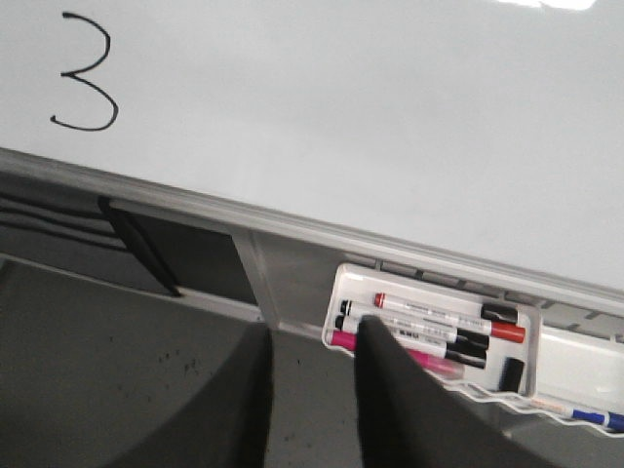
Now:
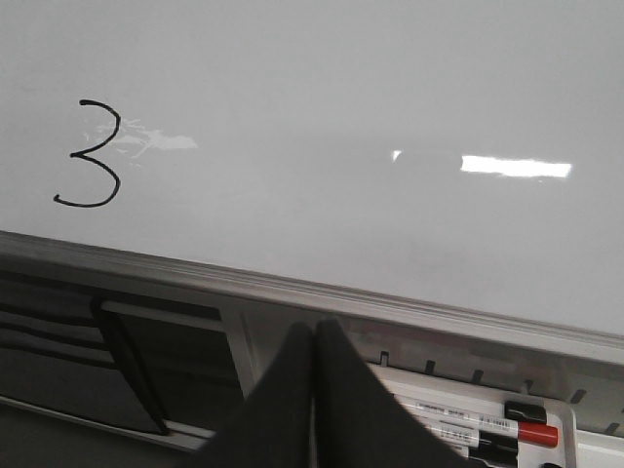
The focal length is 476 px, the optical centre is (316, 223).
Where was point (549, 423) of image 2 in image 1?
[519, 324]
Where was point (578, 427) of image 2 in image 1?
[545, 323]
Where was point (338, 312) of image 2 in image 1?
[341, 248]
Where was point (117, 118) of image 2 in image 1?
[107, 37]
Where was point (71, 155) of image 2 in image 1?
[62, 74]
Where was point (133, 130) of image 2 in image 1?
[125, 52]
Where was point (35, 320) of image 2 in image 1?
[45, 210]
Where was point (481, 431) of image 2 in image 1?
[458, 328]
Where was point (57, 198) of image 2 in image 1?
[53, 119]
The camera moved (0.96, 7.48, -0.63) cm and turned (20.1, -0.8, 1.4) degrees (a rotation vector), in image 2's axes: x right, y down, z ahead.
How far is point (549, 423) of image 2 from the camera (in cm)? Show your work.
Match in image 1: (519, 324)
Lens distortion: small
Corrected for the turn = (519, 324) rotated by (-20.1, 0.8, -1.4) degrees = (564, 516)
Disparity in y = 516 - 423 = 93 px
Pixels from centre = 516 - 223 = 293 px
Depth = (focal length × move down - pixels from centre × move ahead) / disparity = (476 × 7.48 - 293 × (-0.63)) / 93 = (3560.48 - (-184.59)) / 93 = 3745.07 / 93 = 40.3 cm
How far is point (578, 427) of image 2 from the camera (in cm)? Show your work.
Match in image 1: (545, 323)
Lens distortion: small
Corrected for the turn = (545, 323) rotated by (-20.1, 0.8, -1.4) degrees = (594, 514)
Disparity in y = 514 - 427 = 87 px
Pixels from centre = 514 - 223 = 291 px
Depth = (focal length × move down - pixels from centre × move ahead) / disparity = (476 × 7.48 - 291 × (-0.63)) / 87 = (3560.48 - (-183.33)) / 87 = 3743.81 / 87 = 43.0 cm
